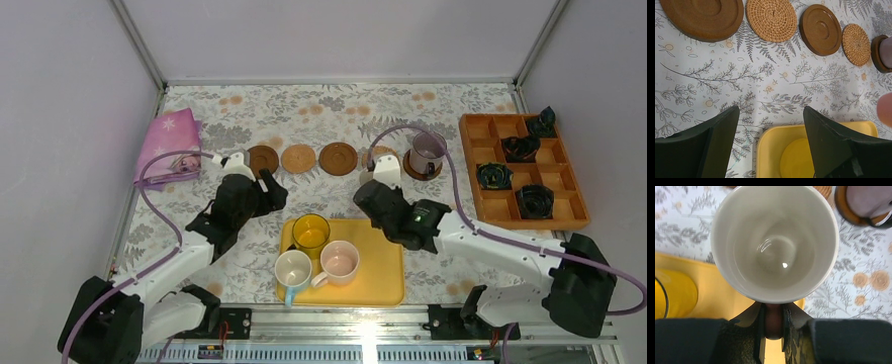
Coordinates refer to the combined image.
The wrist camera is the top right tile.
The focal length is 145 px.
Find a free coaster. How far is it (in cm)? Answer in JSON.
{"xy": [856, 44], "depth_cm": 35.3}
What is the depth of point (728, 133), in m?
0.114
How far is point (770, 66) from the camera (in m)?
0.249
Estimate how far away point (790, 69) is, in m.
0.266
